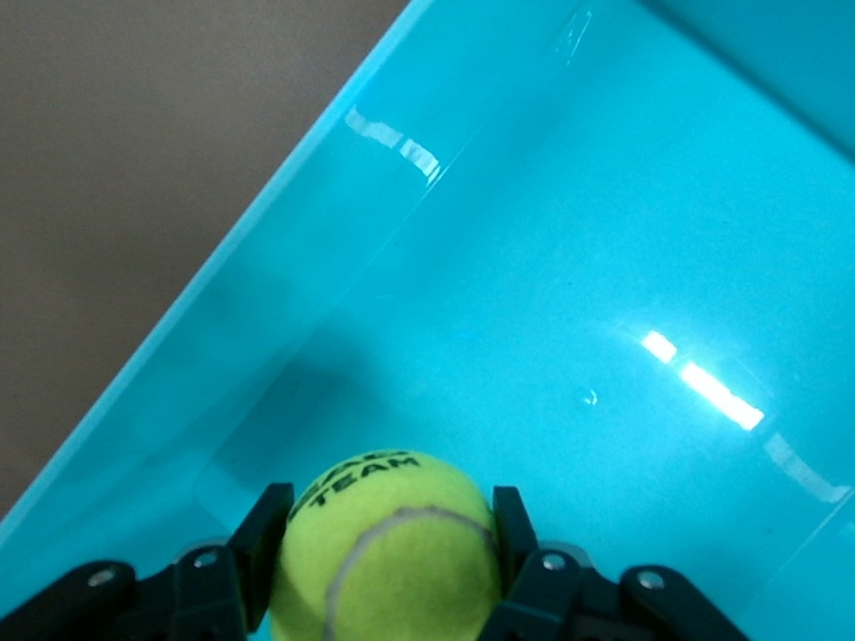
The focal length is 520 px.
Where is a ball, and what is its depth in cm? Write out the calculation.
Position in the image: (389, 545)
Edges: (279, 545), (497, 545)
Size in pixels = 497 − 279 = 218 px
Actual size ≈ 5.6 cm
Distance from the camera = focal length × actual size / size in pixels = 520 × 5.6 / 218 = 13.4 cm
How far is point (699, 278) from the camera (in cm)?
22.6
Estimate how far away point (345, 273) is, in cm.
22.6
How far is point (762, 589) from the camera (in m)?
0.23
